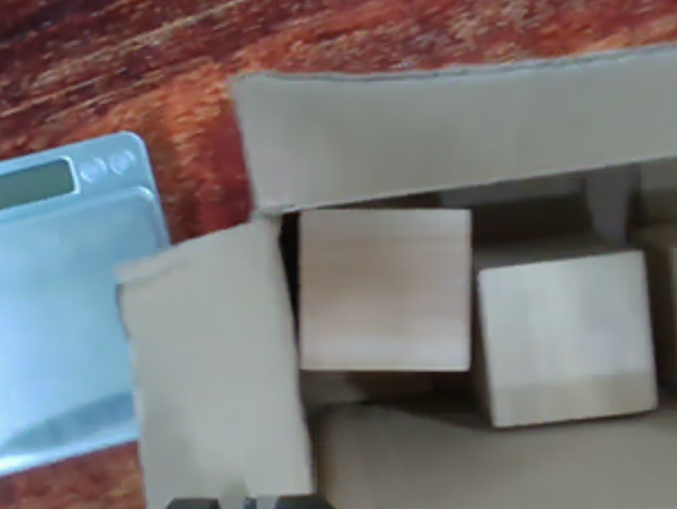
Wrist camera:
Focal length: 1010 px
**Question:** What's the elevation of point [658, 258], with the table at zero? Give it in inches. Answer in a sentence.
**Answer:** Relative to the table, the height of point [658, 258] is 1.4 inches.

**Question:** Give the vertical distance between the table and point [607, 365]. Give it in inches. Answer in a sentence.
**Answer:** Point [607, 365] is 2.5 inches above the table.

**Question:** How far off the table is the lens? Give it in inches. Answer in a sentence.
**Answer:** The camera is 16.8 inches above the table.

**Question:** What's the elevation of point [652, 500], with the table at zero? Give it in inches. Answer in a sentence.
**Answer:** Point [652, 500] is 4.9 inches above the table.

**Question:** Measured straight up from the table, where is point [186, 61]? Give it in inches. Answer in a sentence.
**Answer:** Measured up from the table, point [186, 61] is at 0.0 inches.

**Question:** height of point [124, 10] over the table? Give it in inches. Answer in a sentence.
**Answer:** Point [124, 10] is 0.0 inches above the table.

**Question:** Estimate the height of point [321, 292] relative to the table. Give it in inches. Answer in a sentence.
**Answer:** Relative to the table, the height of point [321, 292] is 2.7 inches.

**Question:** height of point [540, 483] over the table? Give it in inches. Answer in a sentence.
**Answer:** Measured up from the table, point [540, 483] is at 4.1 inches.

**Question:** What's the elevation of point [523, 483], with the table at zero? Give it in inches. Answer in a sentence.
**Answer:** Point [523, 483] is 4.1 inches above the table.

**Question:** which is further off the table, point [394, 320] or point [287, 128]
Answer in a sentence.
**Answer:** Of point [394, 320] and point [287, 128], point [287, 128] is higher.

